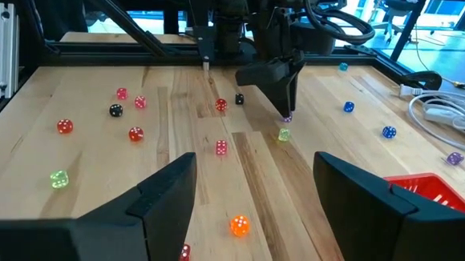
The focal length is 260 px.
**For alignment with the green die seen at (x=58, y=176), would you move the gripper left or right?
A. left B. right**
A. left

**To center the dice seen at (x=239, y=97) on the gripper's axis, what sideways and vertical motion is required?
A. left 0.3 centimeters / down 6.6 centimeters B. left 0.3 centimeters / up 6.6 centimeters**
A. left 0.3 centimeters / down 6.6 centimeters

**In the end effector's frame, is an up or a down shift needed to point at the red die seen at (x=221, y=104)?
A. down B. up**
A. down

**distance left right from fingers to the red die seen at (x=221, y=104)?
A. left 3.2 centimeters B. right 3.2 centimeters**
A. left 3.2 centimeters

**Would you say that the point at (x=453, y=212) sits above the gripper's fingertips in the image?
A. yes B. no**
B. no

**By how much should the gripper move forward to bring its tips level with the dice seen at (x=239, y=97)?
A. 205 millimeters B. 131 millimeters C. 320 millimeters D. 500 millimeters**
C. 320 millimeters

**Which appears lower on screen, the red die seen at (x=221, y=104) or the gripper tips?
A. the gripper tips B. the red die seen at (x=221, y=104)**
A. the gripper tips

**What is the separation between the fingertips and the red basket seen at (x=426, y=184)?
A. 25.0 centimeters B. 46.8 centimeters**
A. 25.0 centimeters

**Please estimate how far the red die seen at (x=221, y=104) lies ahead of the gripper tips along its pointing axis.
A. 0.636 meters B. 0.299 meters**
B. 0.299 meters

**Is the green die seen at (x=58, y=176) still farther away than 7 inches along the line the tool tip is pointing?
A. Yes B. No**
B. No

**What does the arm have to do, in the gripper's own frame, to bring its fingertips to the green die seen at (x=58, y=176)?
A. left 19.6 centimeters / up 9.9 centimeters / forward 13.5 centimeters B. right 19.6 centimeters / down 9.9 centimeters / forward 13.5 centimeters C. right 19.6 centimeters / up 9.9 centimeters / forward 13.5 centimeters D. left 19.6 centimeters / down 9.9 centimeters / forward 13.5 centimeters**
D. left 19.6 centimeters / down 9.9 centimeters / forward 13.5 centimeters

